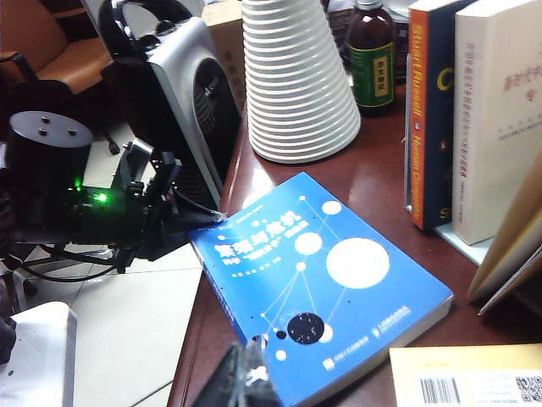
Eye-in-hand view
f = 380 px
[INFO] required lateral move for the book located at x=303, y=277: right
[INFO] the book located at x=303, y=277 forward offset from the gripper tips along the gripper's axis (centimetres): 21.2
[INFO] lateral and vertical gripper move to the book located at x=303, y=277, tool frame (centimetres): right 3.1, then down 17.0
